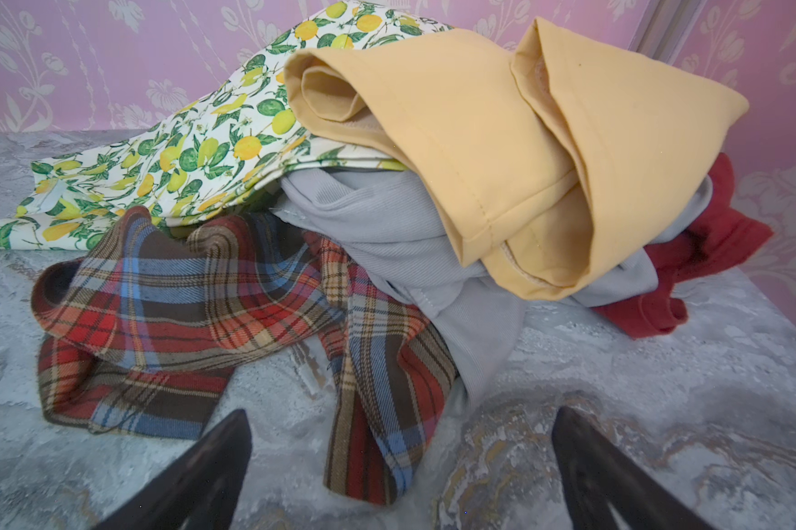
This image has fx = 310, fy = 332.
Along the horizontal axis, is the red cloth at x=716, y=231 to the left of the gripper? Format: JSON
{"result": false}
To reach the red cloth at x=716, y=231, which way would the grey cloth at x=386, y=222 need to slide across the image, right or left? Format: JSON
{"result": "right"}
What horizontal direction, left or right, takes the red cloth at x=716, y=231 to the lemon cloth at x=172, y=165 in this picture? Format: JSON
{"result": "left"}
In this view, is the yellow cloth at x=504, y=140 located to the left of the fingertips? Format: JSON
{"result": false}
From the camera's point of view, does the lemon cloth at x=172, y=165 need to move closer or farther to get to the red cloth at x=716, y=231? Format: JSON
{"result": "closer"}
If the yellow cloth at x=504, y=140 were slid to the red cloth at x=716, y=231, which way would it move in the image, down or up? Format: JSON
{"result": "down"}
If the yellow cloth at x=504, y=140 were pushed to the lemon cloth at x=172, y=165, would it move closer to the viewer or farther from the viewer? Format: JSON
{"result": "farther"}
Considering only up and down in the image, which one takes the gripper toward the grey cloth at x=386, y=222? Format: JSON
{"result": "up"}
